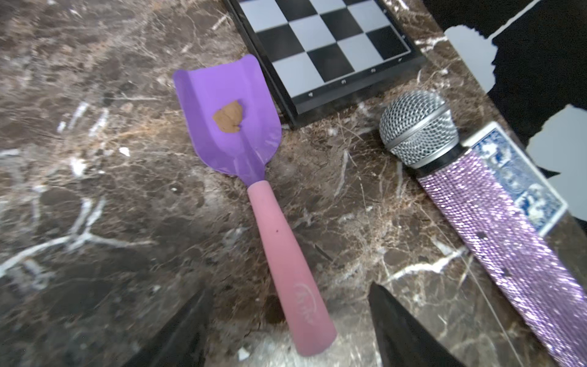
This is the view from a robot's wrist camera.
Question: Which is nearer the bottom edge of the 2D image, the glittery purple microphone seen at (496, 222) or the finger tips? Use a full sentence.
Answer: The finger tips are closer to the bottom edge than the glittery purple microphone seen at (496, 222).

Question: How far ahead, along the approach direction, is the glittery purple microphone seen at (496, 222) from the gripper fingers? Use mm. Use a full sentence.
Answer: Measured along the approach axis, the fingertips are short of the glittery purple microphone seen at (496, 222) by 51mm.

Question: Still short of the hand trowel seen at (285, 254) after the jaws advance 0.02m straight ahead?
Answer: yes

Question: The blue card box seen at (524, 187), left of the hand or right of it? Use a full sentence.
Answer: To reach the blue card box seen at (524, 187), the hand has to go right.

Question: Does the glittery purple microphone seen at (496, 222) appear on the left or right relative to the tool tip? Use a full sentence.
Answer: The glittery purple microphone seen at (496, 222) is positioned to the gripper's right.

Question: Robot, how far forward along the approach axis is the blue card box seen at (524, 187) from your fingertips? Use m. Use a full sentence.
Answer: The gripper's remaining advance to be level with the blue card box seen at (524, 187) is 0.093m.

